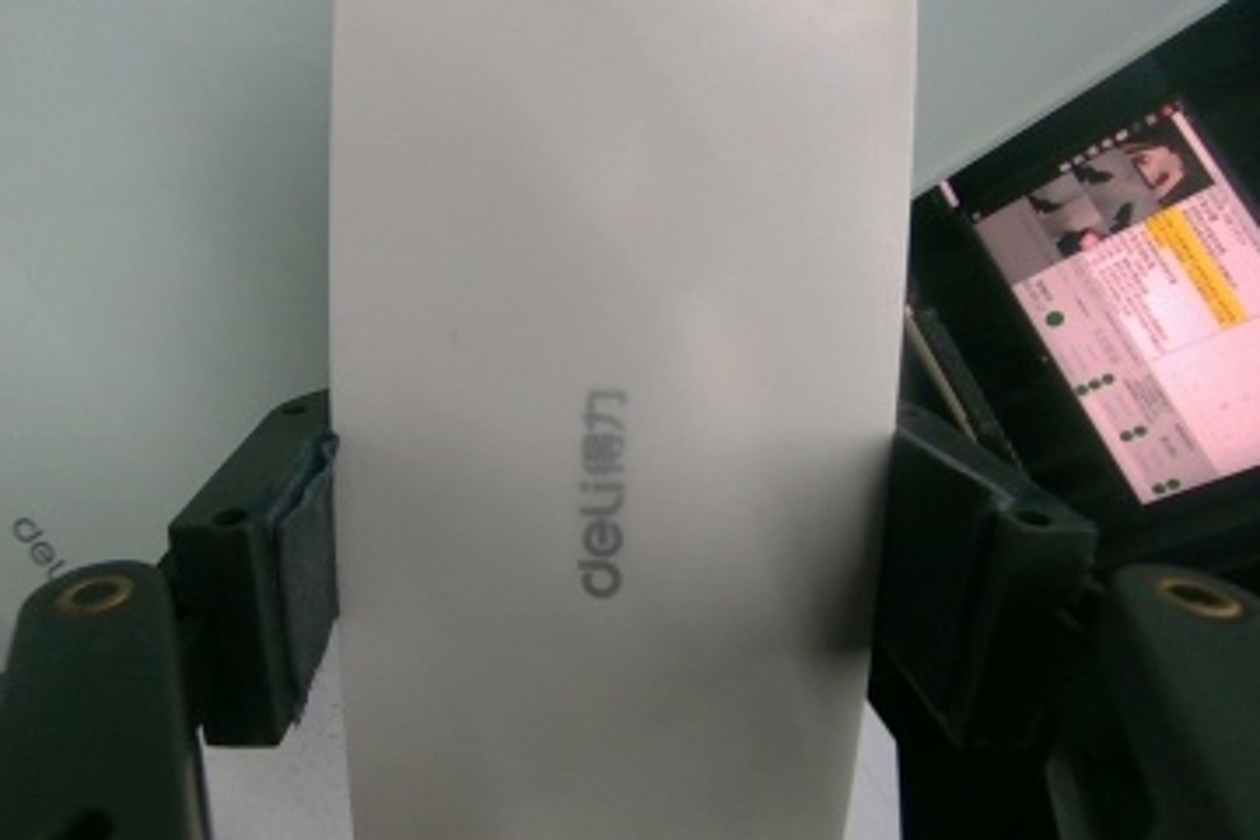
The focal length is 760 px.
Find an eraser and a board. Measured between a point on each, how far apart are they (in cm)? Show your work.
Eraser: pixel (614, 351), depth: about 8.4 cm
Board: pixel (54, 264), depth: about 11.1 cm
Offset across the image: about 8.1 cm
Depth offset = 11.1 - 8.4 = 2.7 cm
Distance = sqrt(offset across the image^2 + depth offset^2) = sqrt(8.1^2 + 2.7^2) = 8.5 cm
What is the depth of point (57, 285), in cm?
11.2
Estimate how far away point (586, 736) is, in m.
0.089
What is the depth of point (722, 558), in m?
0.086
